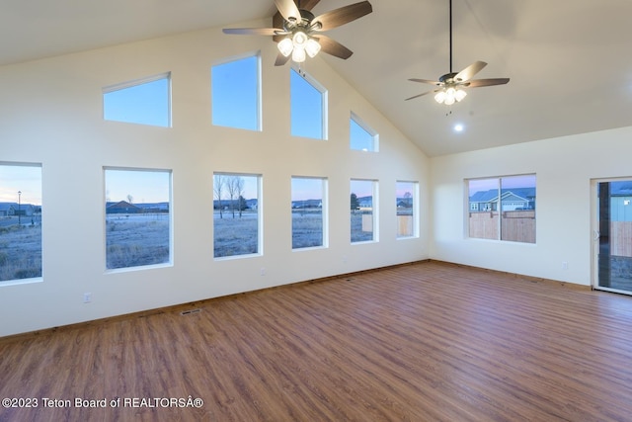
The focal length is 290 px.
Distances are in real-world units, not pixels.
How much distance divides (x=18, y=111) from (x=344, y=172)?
489 centimetres

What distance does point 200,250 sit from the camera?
4.47m

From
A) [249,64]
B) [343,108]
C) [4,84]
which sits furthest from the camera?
[343,108]

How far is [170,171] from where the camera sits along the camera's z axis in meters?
4.28

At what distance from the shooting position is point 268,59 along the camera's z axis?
199 inches

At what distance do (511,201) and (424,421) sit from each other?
5.70 meters

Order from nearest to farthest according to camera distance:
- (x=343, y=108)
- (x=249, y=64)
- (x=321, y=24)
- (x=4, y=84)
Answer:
(x=321, y=24)
(x=4, y=84)
(x=249, y=64)
(x=343, y=108)

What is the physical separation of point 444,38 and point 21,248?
631 cm

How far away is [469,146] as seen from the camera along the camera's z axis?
6.59 metres

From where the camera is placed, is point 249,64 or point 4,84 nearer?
point 4,84

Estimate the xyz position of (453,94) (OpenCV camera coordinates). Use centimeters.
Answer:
(179, -151, 372)

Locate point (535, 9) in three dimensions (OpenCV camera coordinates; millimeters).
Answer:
(2598, -2382, 3385)

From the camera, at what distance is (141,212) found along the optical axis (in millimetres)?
4191

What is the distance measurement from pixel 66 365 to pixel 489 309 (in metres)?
5.12

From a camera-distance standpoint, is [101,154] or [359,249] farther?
[359,249]

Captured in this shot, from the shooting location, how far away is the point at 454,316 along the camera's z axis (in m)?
3.91

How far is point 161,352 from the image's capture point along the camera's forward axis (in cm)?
301

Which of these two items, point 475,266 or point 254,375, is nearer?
point 254,375

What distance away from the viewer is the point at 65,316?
3543 mm

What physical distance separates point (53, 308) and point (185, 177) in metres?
2.25

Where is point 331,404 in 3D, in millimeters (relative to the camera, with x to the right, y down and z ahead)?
(118, 1496, 2213)

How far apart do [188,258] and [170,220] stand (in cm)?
62

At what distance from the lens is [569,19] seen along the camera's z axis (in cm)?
336
